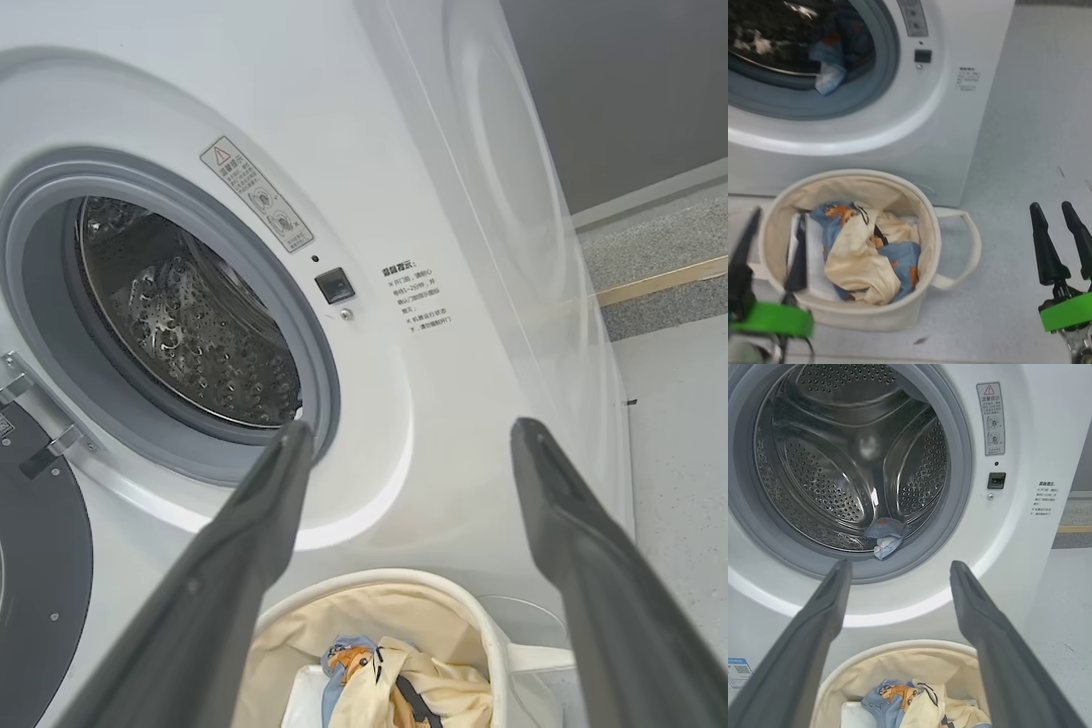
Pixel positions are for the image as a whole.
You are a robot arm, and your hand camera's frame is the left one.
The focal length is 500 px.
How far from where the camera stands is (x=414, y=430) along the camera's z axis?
38.7cm

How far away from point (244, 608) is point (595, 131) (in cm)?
123.1

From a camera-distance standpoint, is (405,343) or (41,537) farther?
(41,537)

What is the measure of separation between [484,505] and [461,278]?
0.676 feet

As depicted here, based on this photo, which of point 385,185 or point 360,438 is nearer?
point 385,185

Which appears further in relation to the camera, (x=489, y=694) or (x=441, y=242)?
(x=489, y=694)

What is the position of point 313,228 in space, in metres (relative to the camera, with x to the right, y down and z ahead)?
(-0.034, -0.090, 0.338)

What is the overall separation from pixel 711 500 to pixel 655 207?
73.6cm

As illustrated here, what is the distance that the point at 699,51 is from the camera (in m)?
0.92

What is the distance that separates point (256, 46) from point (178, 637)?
0.29 metres

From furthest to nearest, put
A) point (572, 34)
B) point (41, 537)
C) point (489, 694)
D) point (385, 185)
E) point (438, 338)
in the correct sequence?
point (572, 34) > point (41, 537) > point (489, 694) > point (438, 338) > point (385, 185)

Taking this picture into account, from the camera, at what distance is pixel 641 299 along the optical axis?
0.89m

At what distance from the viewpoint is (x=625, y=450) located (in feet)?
2.19

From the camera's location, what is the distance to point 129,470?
0.62 m

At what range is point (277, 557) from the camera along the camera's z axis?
8.5cm

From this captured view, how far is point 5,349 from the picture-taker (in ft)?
1.82

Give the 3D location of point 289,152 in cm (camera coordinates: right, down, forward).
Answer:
(-4.3, -12.2, 29.3)

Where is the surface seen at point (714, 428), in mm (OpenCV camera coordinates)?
(507, 94, 676)

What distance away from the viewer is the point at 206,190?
13.89 inches

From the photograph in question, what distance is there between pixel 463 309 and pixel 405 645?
36.2 cm

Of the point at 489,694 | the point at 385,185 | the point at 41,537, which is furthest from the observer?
the point at 41,537

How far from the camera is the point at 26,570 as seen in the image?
53.3 centimetres

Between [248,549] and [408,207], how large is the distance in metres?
0.24
